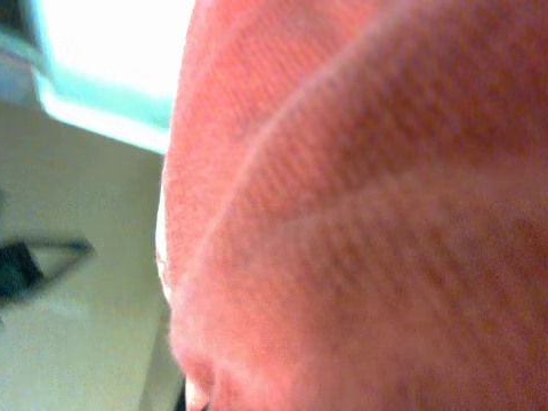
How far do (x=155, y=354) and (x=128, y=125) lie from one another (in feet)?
1.87

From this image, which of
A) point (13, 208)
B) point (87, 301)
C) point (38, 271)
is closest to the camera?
point (38, 271)

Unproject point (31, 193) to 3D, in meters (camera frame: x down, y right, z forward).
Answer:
(-0.027, -0.537, 0.860)

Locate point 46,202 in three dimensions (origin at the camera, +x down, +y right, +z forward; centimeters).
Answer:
(-0.7, -51.2, 87.2)

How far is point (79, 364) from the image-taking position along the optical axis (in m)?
0.91

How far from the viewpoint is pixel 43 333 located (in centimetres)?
87.1

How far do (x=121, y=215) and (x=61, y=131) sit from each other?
0.23m

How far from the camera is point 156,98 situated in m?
0.72

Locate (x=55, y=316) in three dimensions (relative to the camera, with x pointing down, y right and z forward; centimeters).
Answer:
(25.5, -49.8, 88.2)

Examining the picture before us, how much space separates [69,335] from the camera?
0.90 meters

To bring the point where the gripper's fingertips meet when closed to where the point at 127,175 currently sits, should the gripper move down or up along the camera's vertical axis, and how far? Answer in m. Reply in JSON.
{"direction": "up", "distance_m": 0.111}

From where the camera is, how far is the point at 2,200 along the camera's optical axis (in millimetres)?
837

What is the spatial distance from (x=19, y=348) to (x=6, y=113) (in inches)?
20.31

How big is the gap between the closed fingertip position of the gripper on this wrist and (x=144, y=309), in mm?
973

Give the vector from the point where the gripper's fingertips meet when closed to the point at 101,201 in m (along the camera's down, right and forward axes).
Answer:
(-0.044, -0.422, 0.831)

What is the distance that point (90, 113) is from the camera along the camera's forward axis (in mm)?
895

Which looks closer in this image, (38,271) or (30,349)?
(38,271)

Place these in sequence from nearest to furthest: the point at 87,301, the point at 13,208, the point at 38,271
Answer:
the point at 38,271 < the point at 13,208 < the point at 87,301

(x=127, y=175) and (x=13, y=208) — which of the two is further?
(x=127, y=175)

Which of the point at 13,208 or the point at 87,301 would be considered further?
the point at 87,301

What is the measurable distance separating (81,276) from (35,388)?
258 millimetres

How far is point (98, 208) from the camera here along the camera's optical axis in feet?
3.03

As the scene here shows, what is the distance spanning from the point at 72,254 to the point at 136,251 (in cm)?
51.8

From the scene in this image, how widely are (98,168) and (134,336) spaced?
429mm

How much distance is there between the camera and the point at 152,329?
3.239 feet

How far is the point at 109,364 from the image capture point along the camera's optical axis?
3.078 ft
